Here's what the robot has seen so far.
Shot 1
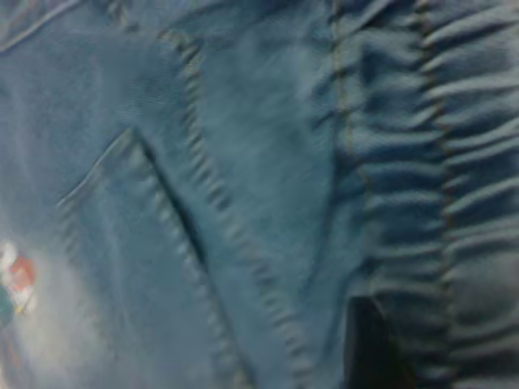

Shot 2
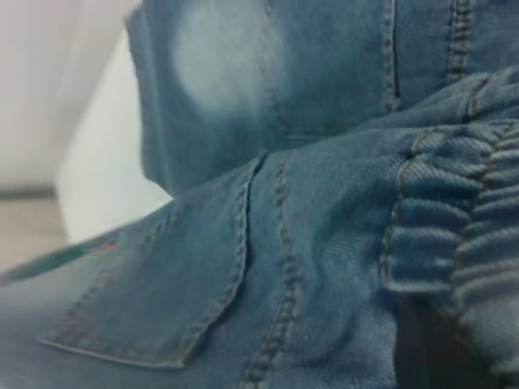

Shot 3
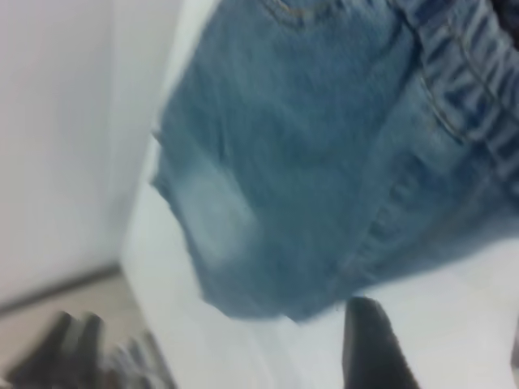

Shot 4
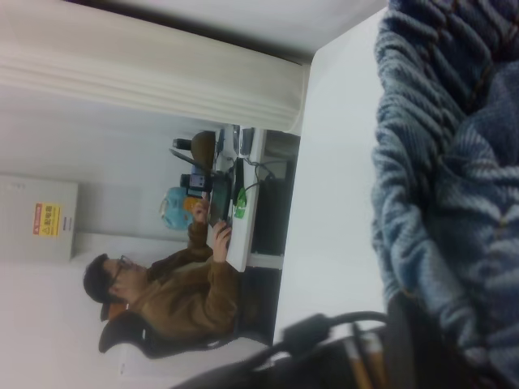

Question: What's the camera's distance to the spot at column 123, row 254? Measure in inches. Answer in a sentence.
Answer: The picture puts the spot at column 123, row 254 at a depth of 107.0 inches.

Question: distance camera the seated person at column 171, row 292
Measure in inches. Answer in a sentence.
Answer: From where the picture was taken, the seated person at column 171, row 292 is about 75.6 inches away.

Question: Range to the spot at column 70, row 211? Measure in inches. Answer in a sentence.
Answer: From the viewpoint of this photo, the spot at column 70, row 211 is 101.4 inches away.

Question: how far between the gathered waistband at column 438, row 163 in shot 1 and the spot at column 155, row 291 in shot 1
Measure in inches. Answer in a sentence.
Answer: The segment joining the gathered waistband at column 438, row 163 in shot 1 and the spot at column 155, row 291 in shot 1 has a length of 6.0 inches.

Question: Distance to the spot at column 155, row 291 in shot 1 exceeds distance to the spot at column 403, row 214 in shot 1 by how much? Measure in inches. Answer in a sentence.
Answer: From the viewpoint, the spot at column 155, row 291 in shot 1 is farther than the spot at column 403, row 214 in shot 1 by approximately 4.0 inches.

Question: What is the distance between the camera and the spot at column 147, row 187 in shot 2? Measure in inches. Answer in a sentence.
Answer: In camera coordinates, the spot at column 147, row 187 in shot 2 has a depth of 24.1 inches.

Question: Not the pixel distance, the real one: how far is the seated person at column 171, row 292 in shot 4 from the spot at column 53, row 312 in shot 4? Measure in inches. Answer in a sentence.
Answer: As the crow flies, the seated person at column 171, row 292 in shot 4 to the spot at column 53, row 312 in shot 4 is 38.9 inches.

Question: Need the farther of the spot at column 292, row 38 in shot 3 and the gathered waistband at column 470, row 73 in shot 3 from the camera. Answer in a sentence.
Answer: Between the spot at column 292, row 38 in shot 3 and the gathered waistband at column 470, row 73 in shot 3, the greater distance from the camera belongs to the spot at column 292, row 38 in shot 3.

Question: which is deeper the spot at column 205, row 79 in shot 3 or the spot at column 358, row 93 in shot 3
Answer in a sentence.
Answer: Depth comparison of the spot at column 205, row 79 in shot 3 and the spot at column 358, row 93 in shot 3: the farther is the spot at column 205, row 79 in shot 3.

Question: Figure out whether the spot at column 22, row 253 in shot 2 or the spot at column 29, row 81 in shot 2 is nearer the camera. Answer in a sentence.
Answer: Weighing the spot at column 29, row 81 in shot 2 against the spot at column 22, row 253 in shot 2 for camera distance, the nearer is the spot at column 29, row 81 in shot 2.

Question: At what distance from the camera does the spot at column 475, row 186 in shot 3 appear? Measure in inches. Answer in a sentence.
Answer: The spot at column 475, row 186 in shot 3 sits 8.1 inches from the camera.

